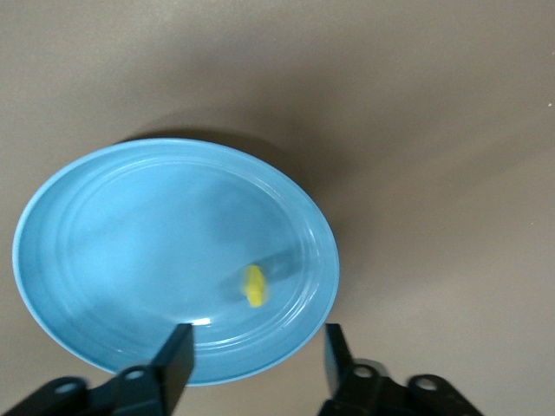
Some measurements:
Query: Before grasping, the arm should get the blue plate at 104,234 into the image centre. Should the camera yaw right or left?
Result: Left.
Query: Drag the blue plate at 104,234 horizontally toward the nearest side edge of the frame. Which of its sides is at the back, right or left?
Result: Right.
